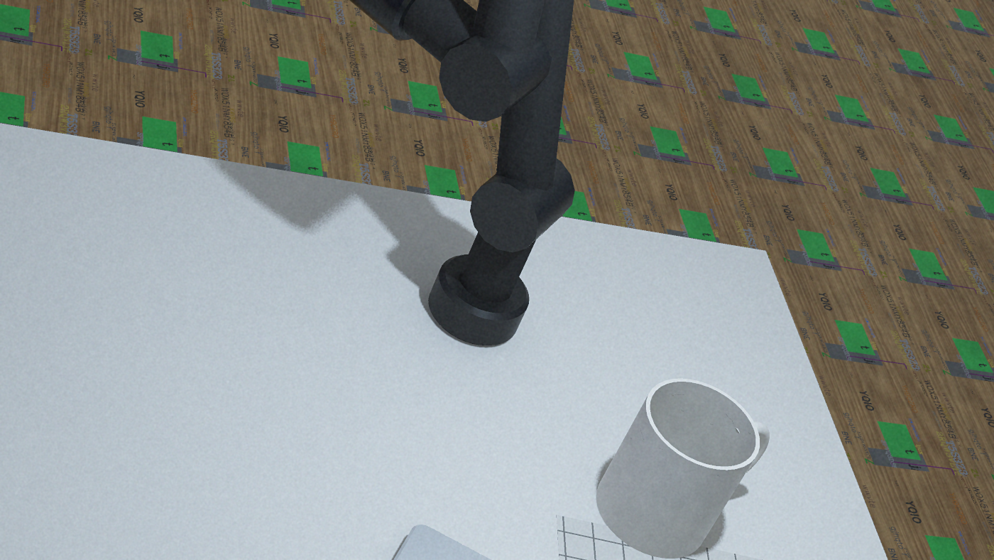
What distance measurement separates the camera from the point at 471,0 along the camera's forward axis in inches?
130.14

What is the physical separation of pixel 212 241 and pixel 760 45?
2.33 meters

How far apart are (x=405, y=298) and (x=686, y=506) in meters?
0.29

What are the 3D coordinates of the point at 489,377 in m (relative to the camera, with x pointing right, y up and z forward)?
(-0.006, -0.074, 1.367)

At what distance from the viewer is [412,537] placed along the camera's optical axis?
120.3cm

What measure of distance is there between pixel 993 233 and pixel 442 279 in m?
2.16

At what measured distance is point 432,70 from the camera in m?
3.09

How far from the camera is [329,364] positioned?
51.92 inches

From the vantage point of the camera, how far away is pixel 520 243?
132.1 cm

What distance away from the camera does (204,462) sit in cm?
120.7

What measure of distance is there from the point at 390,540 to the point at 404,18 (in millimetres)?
361

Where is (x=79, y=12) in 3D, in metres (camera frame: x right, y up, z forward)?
(-0.668, 0.427, 2.868)

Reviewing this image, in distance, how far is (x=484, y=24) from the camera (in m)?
1.22

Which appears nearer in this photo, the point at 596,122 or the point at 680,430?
the point at 680,430

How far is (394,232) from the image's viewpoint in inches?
57.49

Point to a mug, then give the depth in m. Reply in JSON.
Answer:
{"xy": [673, 485], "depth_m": 1.239}

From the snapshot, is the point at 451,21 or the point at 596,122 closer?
the point at 451,21

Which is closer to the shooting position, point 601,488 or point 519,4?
point 519,4
